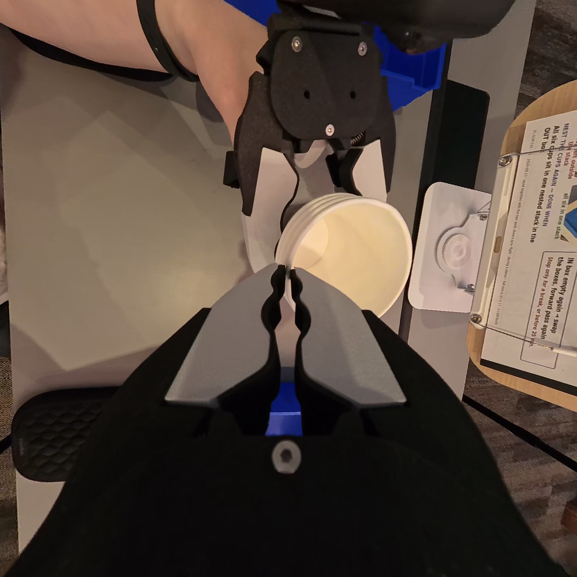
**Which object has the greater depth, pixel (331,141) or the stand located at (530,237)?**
the stand located at (530,237)

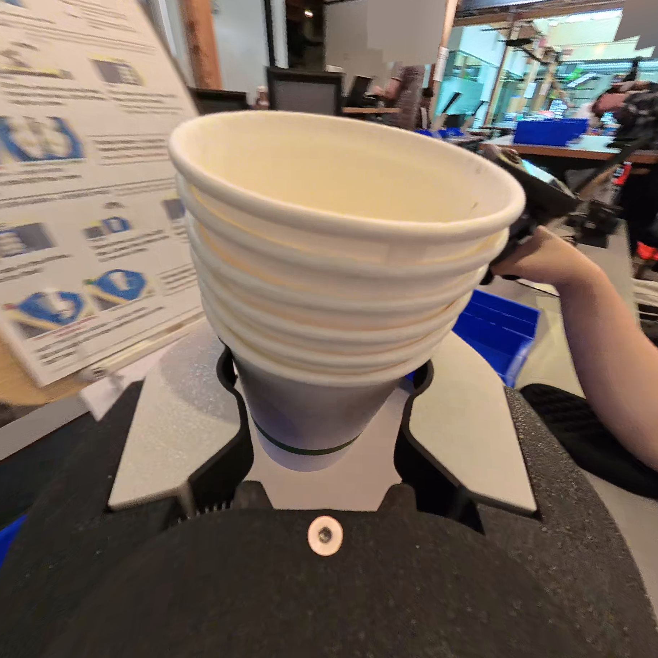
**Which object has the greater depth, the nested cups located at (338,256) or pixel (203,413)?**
pixel (203,413)

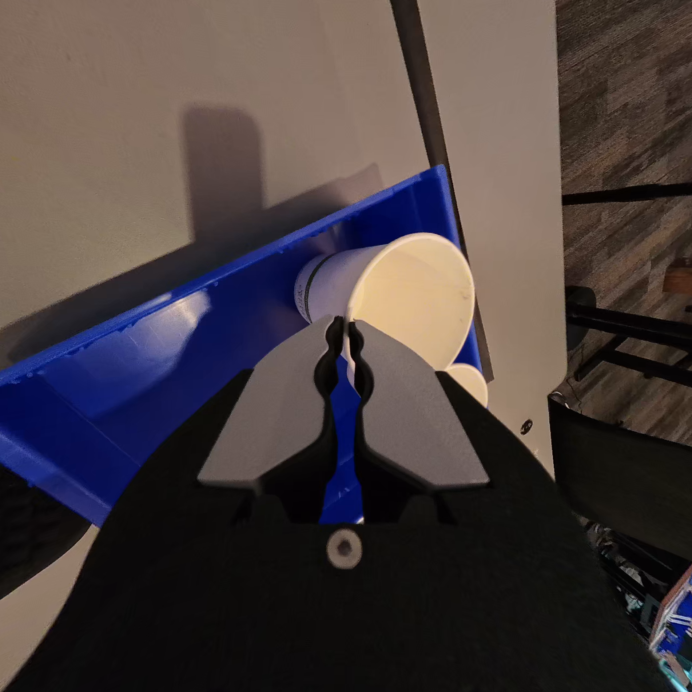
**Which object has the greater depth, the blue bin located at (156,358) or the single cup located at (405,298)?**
the blue bin

